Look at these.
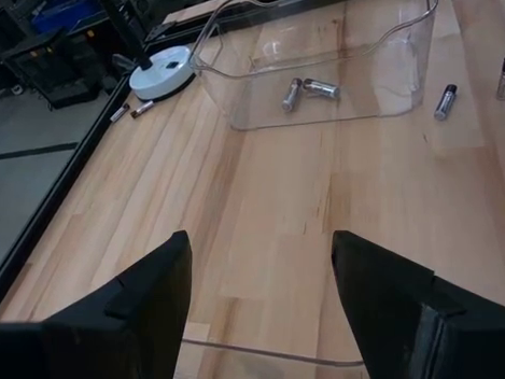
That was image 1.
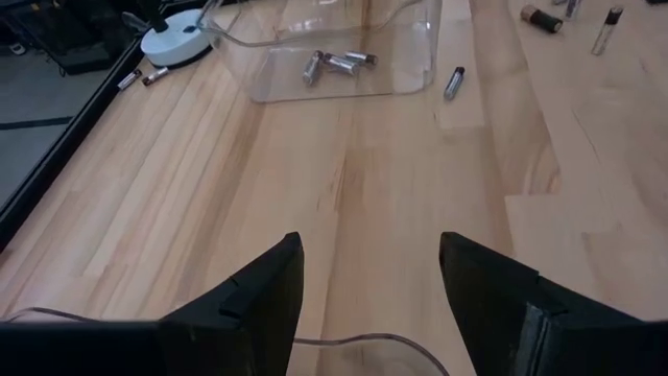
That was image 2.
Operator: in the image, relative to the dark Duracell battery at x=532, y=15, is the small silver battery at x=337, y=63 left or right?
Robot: Left.
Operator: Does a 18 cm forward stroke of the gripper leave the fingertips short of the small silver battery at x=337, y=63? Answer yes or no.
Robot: Yes.
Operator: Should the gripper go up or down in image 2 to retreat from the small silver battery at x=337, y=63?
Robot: Down.
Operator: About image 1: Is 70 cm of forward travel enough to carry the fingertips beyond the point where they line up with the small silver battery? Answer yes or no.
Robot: Yes.
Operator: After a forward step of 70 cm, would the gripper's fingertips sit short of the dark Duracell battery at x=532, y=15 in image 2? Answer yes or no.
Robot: No.
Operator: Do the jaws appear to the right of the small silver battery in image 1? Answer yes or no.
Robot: No.
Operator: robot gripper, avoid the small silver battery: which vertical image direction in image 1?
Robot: Down.
